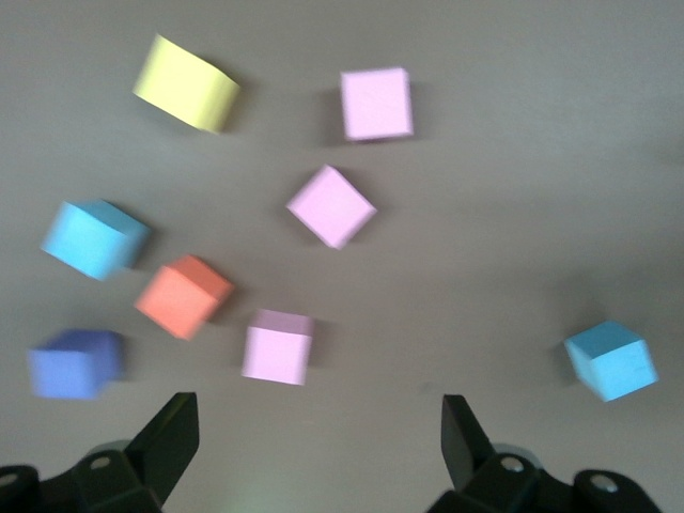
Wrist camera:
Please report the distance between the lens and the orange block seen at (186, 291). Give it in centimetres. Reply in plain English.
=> Looking through the camera, the orange block seen at (186, 291) is about 44.3 cm away.
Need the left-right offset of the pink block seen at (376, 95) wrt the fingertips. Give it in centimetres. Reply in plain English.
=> With respect to the gripper tips, the lateral displacement of the pink block seen at (376, 95) is 4.0 cm to the right.
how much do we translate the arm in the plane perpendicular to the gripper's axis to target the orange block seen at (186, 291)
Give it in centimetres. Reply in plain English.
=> Relative to where the gripper currently aims, the orange block seen at (186, 291) lies 16.0 cm to the left and 0.5 cm up.
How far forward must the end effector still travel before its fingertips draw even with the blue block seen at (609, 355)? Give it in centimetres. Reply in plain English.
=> Projected onto the approach axis, the distance from the fingertips to the blue block seen at (609, 355) comes to 28.9 cm.
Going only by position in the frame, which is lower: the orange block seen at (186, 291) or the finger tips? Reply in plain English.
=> In the frame, the finger tips appear lower than the orange block seen at (186, 291).
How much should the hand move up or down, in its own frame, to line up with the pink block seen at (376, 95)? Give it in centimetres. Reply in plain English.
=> The up/down offset of the pink block seen at (376, 95) from the tool axis, in the end effector's frame, is 20.1 cm up.
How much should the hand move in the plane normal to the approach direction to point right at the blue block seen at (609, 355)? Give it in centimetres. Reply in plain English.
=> To line the gripper up with the blue block seen at (609, 355) in its own frame, it should move 30.5 cm to the right and 6.8 cm down.
